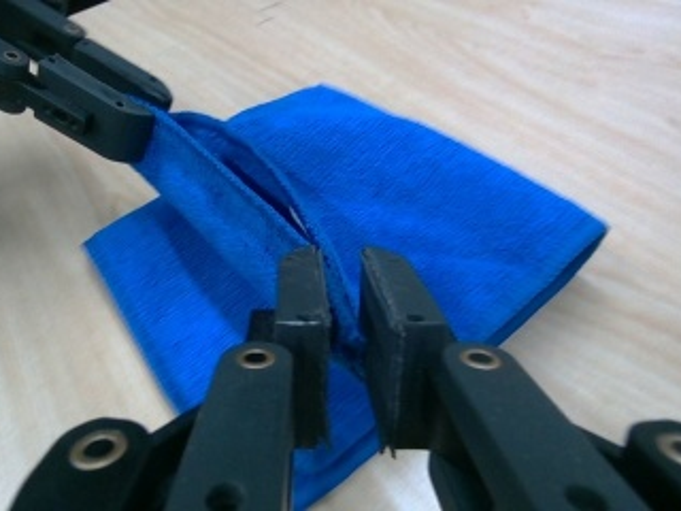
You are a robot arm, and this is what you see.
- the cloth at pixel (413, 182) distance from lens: 18.6 centimetres
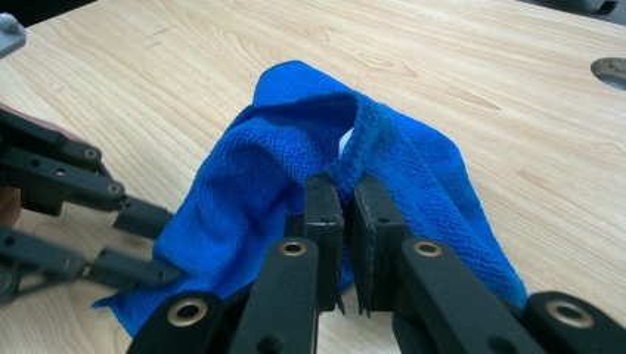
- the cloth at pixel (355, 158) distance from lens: 10.6 centimetres
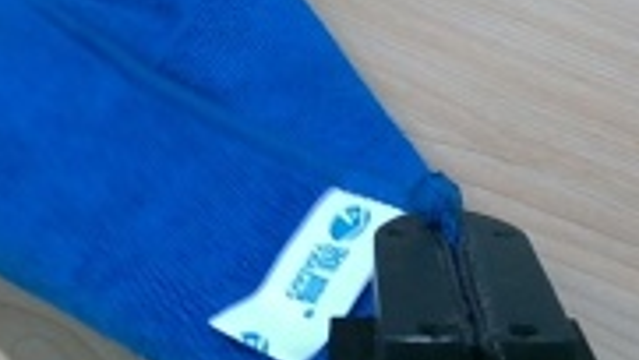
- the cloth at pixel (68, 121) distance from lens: 25.9 centimetres
